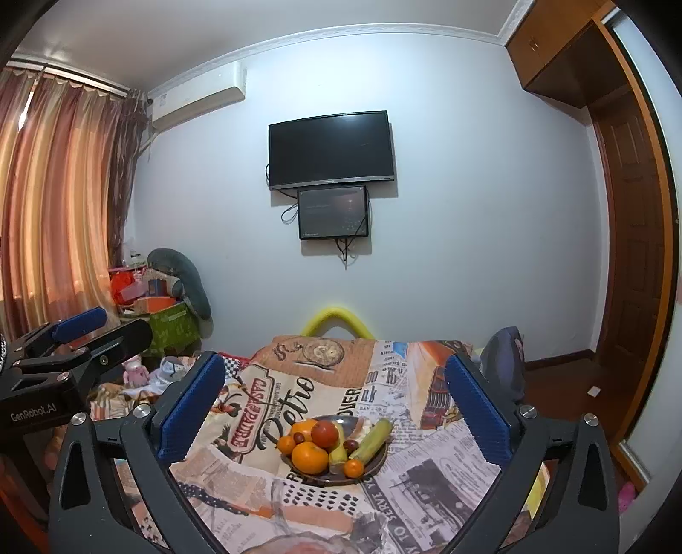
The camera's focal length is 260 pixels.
Using depth, how far is the spot at [319, 139] from the spot at [340, 160]?
(A) 1.2 feet
(B) 0.6 feet
Answer: (B)
What is the distance between the camera and the spot at [209, 166]?
(A) 9.7 feet
(B) 5.1 feet
Answer: (B)
How far away does the spot at [330, 267] sit from the point where this was shot?
(A) 5.1 feet
(B) 3.3 feet
(C) 2.2 feet
(D) 1.4 feet
Answer: (A)
What's the camera's distance to the spot at [340, 160]?
(A) 2.2 feet
(B) 1.0 feet
(C) 4.5 feet
Answer: (C)
